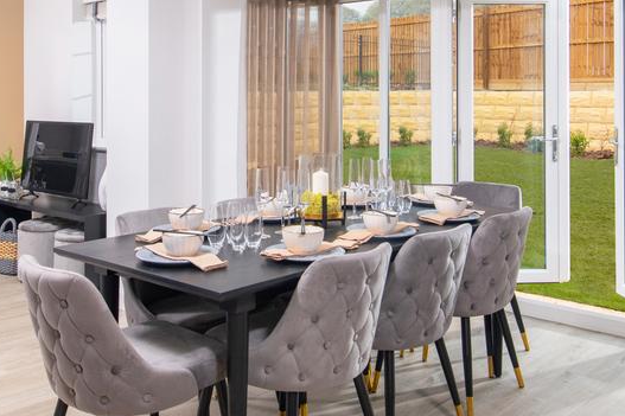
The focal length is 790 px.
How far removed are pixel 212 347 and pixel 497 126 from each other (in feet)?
11.4

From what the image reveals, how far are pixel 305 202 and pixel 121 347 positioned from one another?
141 centimetres

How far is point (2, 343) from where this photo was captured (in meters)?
4.30

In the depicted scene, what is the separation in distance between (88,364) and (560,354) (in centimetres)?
289

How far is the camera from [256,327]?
2869 millimetres

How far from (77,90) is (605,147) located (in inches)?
165

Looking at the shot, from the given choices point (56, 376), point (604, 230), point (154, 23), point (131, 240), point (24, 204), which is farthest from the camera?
point (604, 230)

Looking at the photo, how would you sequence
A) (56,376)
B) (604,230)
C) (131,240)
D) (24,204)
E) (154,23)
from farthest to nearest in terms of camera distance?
(604,230), (24,204), (154,23), (131,240), (56,376)

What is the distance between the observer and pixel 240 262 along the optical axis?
272cm

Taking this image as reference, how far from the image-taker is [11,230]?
630 cm

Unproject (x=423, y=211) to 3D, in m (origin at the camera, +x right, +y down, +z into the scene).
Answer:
(0.53, 0.02, 3.87)

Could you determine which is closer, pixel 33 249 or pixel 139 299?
pixel 139 299

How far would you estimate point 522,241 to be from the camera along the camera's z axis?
3.56 meters

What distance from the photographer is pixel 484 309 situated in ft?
11.3

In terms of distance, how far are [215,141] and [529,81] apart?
2.14 m

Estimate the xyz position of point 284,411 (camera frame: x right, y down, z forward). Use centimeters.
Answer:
(-12, 83, 322)

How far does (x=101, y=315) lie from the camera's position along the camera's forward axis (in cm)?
213

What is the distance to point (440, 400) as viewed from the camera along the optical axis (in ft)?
11.8

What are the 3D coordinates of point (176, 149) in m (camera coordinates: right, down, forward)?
(-0.90, -0.38, 5.19)

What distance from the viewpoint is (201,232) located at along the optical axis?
3.03 m

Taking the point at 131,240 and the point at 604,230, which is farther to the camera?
the point at 604,230

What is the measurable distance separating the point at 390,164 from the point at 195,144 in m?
1.42

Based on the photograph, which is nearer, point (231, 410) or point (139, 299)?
point (231, 410)
